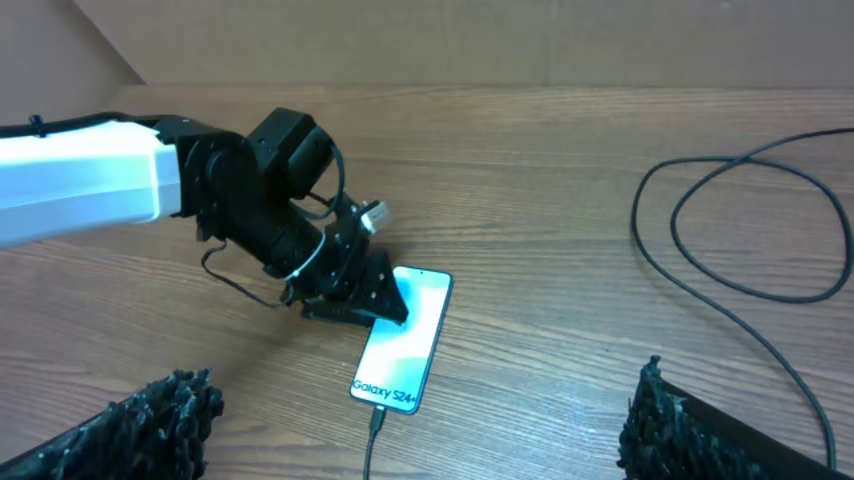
Input: What lateral offset separates the phone seen at <392, 371> from the gripper's fingertips?
Output: Left: 1.3 inches
Input: In gripper-forward terms, how far away is the phone seen at <392, 371> from the tips?
Output: 11.0 inches
